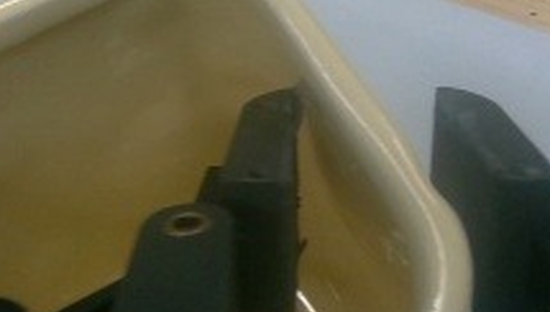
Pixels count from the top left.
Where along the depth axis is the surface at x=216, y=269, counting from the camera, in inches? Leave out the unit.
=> 2.6
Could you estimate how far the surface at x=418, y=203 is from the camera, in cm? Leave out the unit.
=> 8.6
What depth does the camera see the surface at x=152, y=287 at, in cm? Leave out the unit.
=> 6.3
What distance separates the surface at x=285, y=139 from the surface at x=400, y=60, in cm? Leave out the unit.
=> 12.9
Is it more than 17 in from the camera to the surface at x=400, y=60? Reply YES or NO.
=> NO
